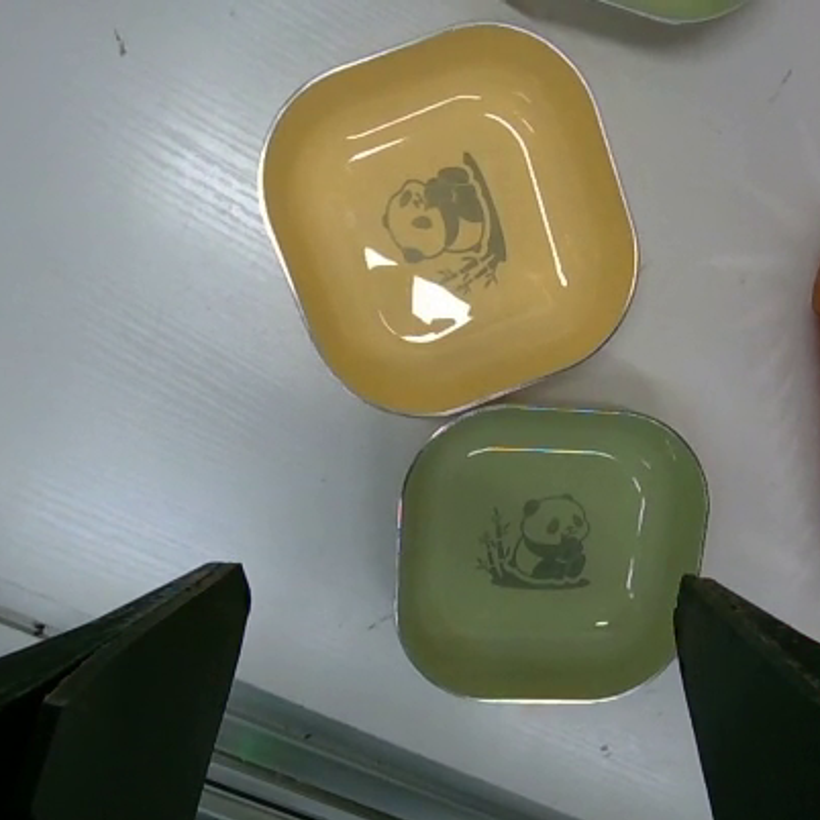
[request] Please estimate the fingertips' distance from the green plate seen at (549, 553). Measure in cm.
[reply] approx. 25.8 centimetres
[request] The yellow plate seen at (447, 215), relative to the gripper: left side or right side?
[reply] left
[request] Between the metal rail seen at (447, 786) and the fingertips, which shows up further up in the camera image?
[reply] the fingertips
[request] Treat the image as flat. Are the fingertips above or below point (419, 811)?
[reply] above
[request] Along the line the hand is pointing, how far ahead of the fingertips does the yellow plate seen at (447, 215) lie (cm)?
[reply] approx. 24.1 centimetres
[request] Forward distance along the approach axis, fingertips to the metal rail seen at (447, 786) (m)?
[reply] approx. 0.072 metres
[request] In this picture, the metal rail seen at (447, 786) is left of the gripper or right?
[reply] left
